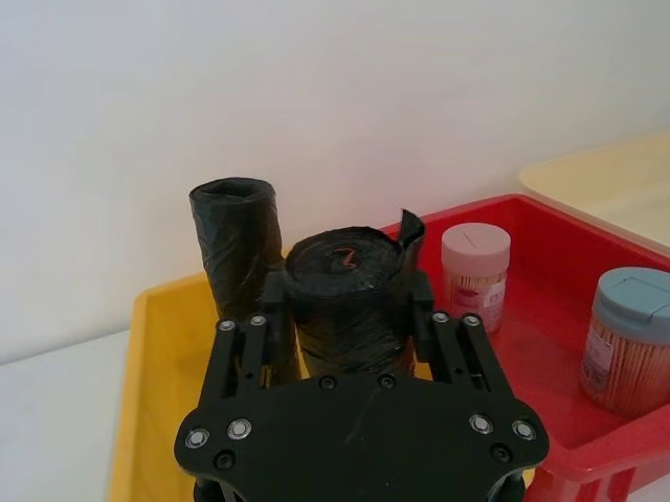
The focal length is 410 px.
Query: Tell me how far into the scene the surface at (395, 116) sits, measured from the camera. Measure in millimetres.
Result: 407 millimetres
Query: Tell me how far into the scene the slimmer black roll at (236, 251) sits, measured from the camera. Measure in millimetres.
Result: 234 millimetres
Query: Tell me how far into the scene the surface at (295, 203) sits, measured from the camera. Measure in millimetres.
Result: 400 millimetres
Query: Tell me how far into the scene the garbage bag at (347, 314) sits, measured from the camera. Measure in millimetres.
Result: 154 millimetres
